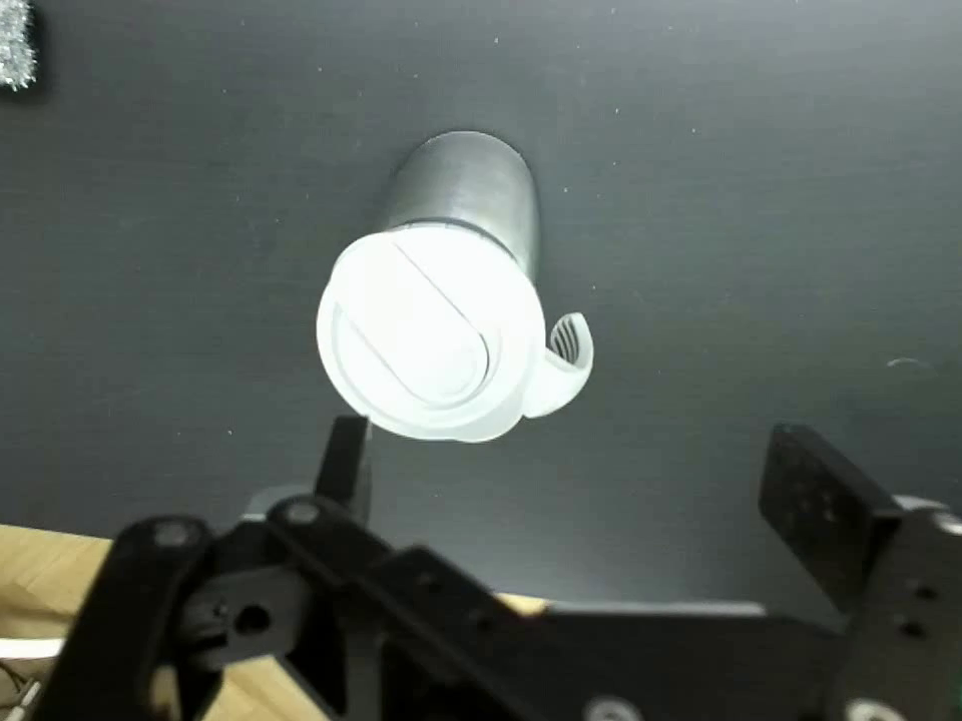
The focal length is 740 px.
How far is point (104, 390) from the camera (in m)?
0.589
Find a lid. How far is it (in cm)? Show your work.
Pixel: (431, 318)
Edge pixels: (323, 294), (534, 364)
Size in the image = sqrt((534 - 323)^2 + (364 - 294)^2) = 222 px
True size ≈ 8.4 cm
Distance from the camera = focal length * true size / size in the image = 740 * 8.4 / 222 = 28.0 cm
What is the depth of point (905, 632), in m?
0.084
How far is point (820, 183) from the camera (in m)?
0.471
